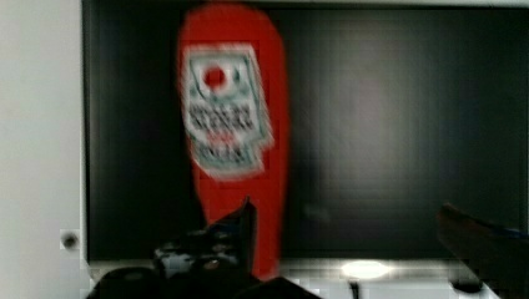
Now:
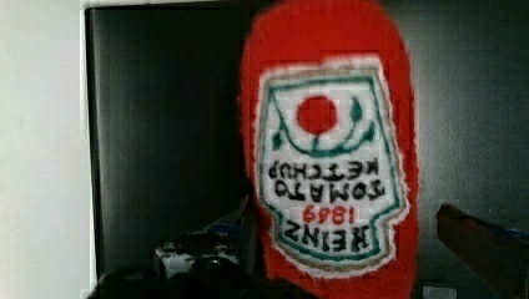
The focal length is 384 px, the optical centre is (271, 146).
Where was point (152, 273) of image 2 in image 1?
on the gripper
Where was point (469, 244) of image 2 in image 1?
on the gripper
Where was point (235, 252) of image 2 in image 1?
on the gripper
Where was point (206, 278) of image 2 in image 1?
on the gripper
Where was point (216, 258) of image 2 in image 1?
on the gripper
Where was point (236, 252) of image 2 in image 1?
on the gripper
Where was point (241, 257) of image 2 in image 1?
on the gripper
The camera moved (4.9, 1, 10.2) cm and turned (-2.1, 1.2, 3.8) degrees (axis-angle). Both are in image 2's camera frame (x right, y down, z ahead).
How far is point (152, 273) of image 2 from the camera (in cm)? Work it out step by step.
Match in image 1: it moves with the camera, so can't triangulate
Estimated depth ≈ 9.7 cm
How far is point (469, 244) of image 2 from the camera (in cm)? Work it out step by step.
Match in image 1: it moves with the camera, so can't triangulate
Estimated depth ≈ 14.4 cm
